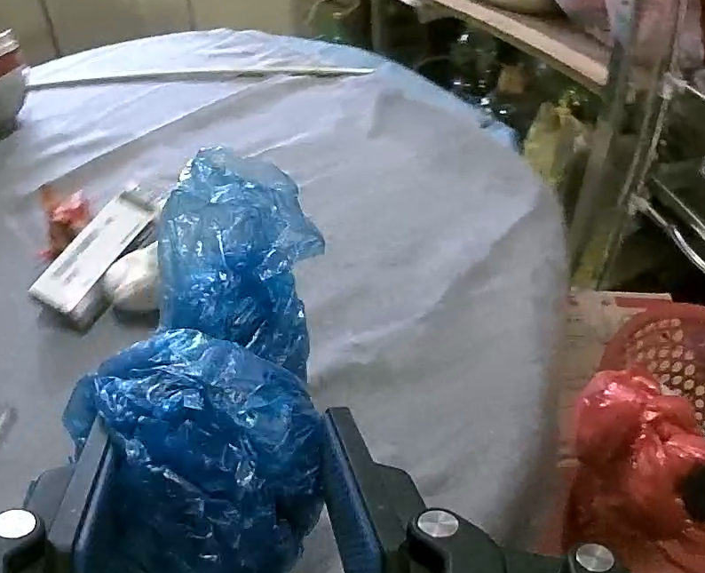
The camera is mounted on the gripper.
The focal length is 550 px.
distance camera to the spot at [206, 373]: 11.3 cm.
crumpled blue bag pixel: [209, 455]
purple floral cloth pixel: Not in the image.
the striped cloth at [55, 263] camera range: Can't see any striped cloth.
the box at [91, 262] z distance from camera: 34.6 cm.
